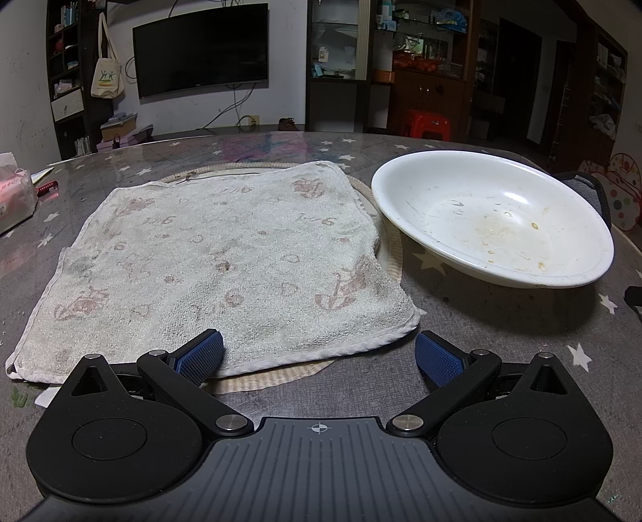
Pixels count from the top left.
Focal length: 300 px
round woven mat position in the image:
<281, 375>
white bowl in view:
YES.
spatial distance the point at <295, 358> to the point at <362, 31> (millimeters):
1944
